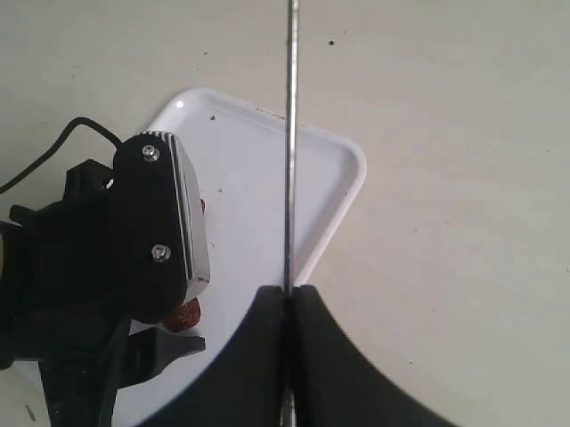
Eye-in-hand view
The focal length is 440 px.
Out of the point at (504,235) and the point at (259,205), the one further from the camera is the point at (259,205).
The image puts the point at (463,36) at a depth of 37.3 centimeters.
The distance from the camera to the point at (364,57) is 38.6 centimeters.
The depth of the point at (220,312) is 30.3 centimeters.
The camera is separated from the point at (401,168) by 32.5 centimeters.
